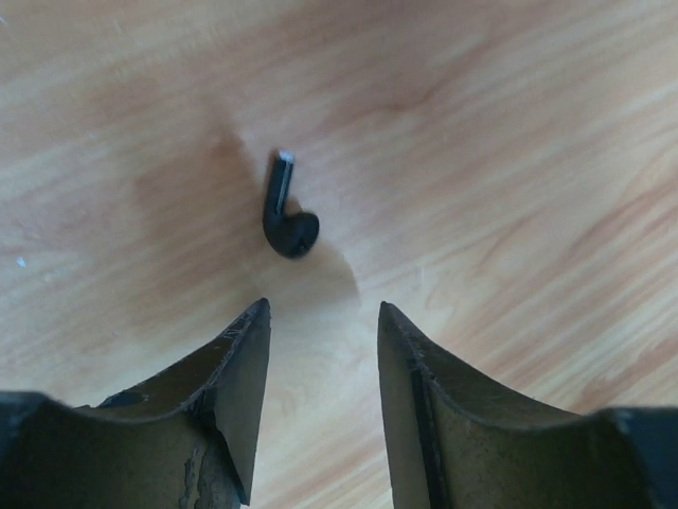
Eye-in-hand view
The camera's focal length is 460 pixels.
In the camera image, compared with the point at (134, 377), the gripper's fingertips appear higher.
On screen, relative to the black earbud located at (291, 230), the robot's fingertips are lower.
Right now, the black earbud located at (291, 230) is 0.028 metres from the gripper tips.
